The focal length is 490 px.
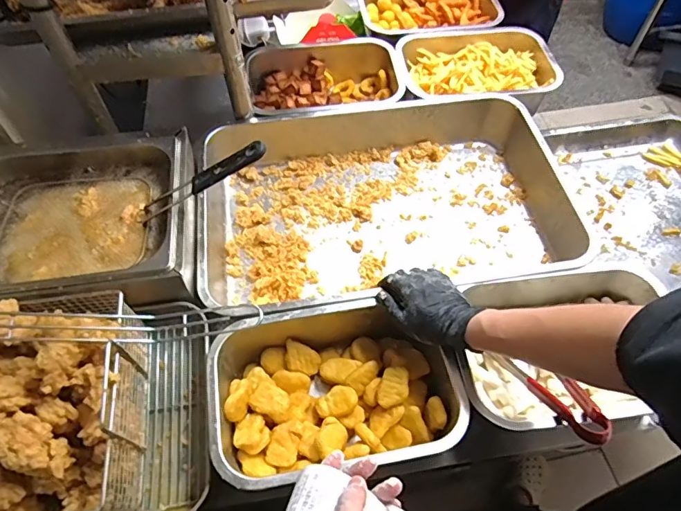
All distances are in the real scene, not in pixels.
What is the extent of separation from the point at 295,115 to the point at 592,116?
1.837 metres

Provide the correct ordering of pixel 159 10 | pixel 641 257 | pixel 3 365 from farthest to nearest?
pixel 641 257 → pixel 159 10 → pixel 3 365

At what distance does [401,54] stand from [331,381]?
69.0 cm

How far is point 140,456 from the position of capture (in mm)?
597

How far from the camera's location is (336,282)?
31.70 inches

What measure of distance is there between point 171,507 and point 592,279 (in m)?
0.648

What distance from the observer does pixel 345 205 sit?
89.2 centimetres

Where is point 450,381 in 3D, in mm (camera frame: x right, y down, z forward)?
(139, 159, 615)

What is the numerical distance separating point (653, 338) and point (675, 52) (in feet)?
8.150

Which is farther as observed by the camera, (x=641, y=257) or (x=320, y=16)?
(x=320, y=16)

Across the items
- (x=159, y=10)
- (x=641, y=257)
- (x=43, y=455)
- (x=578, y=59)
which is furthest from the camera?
(x=578, y=59)

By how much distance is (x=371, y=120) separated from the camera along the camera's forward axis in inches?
36.67

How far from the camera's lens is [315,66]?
1034 mm

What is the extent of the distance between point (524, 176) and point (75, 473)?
833 mm

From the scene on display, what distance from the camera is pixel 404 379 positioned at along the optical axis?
655 millimetres

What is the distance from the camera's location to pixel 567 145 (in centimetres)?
102.2

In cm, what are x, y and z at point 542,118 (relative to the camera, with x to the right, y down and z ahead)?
(91.0, -62.0, 220.3)

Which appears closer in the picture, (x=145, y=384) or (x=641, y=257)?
(x=145, y=384)

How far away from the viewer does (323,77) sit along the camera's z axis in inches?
41.38

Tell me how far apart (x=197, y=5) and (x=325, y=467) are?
710mm

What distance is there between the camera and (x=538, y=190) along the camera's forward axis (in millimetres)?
860

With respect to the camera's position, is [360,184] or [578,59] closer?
[360,184]

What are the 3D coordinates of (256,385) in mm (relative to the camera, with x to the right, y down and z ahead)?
(-114, 176, 663)
